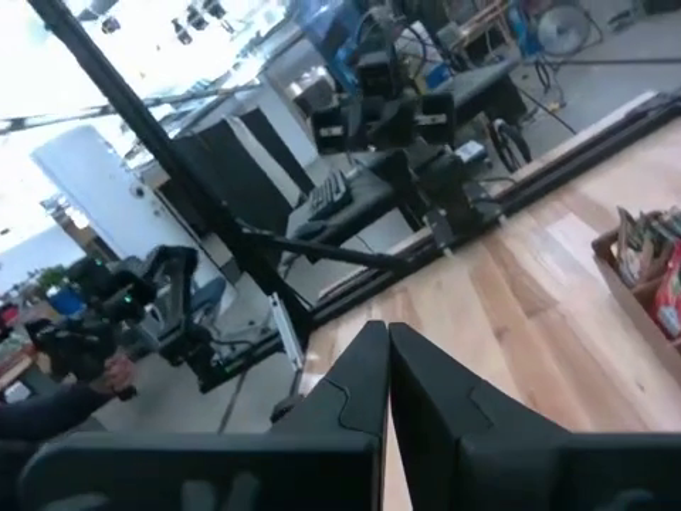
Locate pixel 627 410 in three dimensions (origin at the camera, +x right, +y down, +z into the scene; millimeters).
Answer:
(234, 126, 370)

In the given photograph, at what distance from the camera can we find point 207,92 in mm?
4858

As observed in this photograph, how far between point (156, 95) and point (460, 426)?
5.28m

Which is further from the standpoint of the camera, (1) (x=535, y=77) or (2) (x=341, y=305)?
(1) (x=535, y=77)

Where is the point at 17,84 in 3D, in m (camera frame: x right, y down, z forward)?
(-2.595, -1.374, 3.693)

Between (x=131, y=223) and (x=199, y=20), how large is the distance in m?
2.19

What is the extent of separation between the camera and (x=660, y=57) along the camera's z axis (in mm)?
3316

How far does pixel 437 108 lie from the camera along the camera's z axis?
1.880 feet

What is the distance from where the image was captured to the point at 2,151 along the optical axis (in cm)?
413.1

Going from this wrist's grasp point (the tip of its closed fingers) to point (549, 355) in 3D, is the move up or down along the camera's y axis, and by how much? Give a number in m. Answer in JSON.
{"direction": "down", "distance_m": 0.084}

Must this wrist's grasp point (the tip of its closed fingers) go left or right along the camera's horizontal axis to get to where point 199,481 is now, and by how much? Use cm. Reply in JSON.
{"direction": "left", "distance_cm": 2.2}

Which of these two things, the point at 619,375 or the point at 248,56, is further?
the point at 248,56

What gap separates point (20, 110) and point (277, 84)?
2348 mm

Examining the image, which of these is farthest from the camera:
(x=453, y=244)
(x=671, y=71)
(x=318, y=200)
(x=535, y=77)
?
(x=535, y=77)

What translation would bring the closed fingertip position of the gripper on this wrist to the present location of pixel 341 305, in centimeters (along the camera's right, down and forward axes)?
(-0.9, 7.6, 76.8)

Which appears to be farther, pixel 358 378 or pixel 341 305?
pixel 341 305

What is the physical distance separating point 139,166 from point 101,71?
3.90 metres

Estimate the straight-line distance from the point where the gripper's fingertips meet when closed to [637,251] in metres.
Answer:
0.40

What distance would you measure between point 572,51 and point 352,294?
4887 mm

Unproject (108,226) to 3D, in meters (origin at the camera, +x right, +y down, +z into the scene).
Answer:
(-1.910, -0.239, 3.793)

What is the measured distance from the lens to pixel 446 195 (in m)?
0.81

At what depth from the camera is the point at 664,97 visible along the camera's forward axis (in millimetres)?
748

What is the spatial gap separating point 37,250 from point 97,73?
4.55 metres

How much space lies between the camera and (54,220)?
4.54 m

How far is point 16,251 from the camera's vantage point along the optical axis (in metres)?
4.39

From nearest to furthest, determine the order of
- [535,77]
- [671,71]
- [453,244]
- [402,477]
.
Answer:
[402,477]
[453,244]
[671,71]
[535,77]

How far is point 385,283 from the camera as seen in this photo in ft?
2.80
